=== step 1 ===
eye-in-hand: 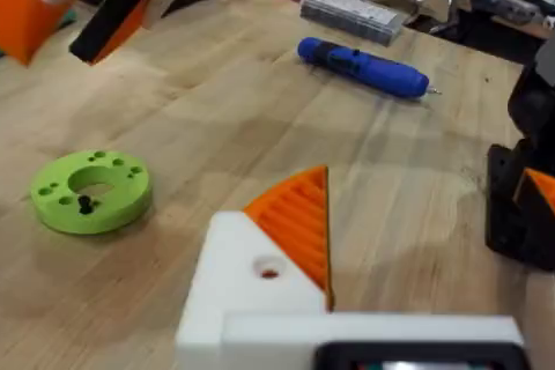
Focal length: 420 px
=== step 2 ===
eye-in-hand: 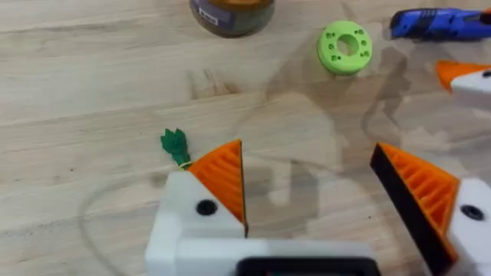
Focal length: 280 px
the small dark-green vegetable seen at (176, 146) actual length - 5.1 cm
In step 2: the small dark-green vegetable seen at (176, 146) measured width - 3.1 cm
